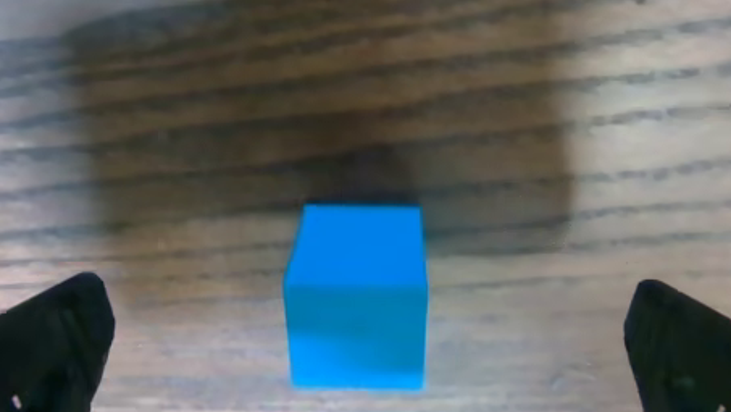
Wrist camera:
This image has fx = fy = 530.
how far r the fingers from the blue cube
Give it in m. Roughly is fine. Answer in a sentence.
It's 0.01 metres.

